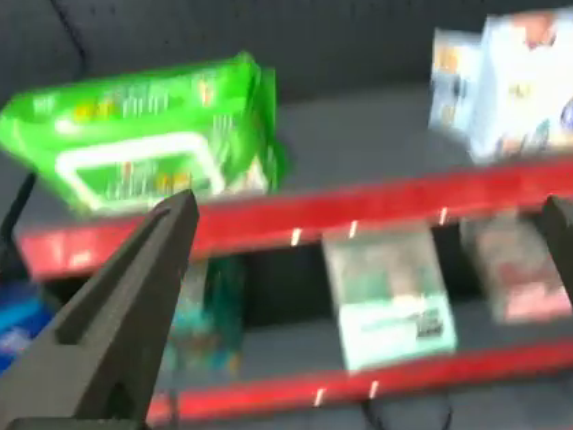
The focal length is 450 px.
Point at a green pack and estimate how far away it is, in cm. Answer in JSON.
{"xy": [137, 137], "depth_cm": 32.6}
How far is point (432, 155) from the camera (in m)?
0.419
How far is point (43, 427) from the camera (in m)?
0.066
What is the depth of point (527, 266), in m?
0.754
